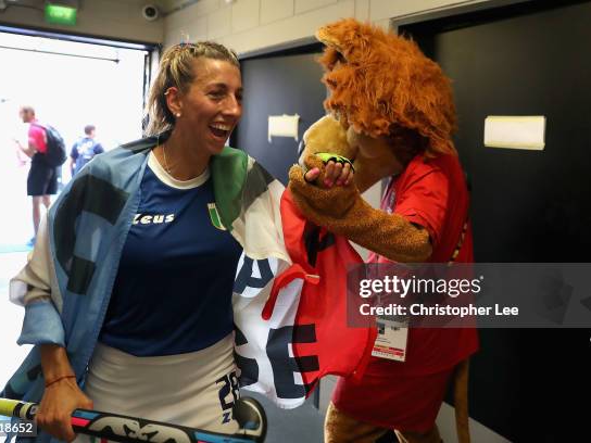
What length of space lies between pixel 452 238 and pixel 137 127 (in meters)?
4.52

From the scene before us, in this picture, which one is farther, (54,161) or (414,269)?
(54,161)

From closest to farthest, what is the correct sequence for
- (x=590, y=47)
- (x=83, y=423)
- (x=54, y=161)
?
1. (x=83, y=423)
2. (x=590, y=47)
3. (x=54, y=161)

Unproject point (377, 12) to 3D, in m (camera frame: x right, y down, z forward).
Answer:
(0.36, -0.91, 2.35)

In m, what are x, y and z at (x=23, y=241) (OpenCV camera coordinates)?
(-3.42, 0.25, 6.73)

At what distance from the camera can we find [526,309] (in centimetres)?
198

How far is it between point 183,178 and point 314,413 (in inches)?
74.9

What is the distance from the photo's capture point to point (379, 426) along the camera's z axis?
1.60 m

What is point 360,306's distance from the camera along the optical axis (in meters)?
1.45

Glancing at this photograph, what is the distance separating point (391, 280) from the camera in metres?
1.56

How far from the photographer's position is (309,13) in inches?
112

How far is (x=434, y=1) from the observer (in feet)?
6.78

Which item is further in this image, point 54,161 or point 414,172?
point 54,161

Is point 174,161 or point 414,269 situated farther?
point 414,269

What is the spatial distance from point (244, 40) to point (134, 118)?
2.35 metres

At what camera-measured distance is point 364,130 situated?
1436mm

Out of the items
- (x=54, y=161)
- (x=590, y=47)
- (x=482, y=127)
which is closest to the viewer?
(x=590, y=47)

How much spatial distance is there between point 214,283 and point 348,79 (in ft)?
2.09

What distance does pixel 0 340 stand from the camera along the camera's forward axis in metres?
3.63

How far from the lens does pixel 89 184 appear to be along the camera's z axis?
1.23 metres

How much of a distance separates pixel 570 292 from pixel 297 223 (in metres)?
1.02

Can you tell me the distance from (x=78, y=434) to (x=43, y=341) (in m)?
0.25

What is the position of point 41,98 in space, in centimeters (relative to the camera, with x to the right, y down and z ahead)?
(-378, -184, 796)
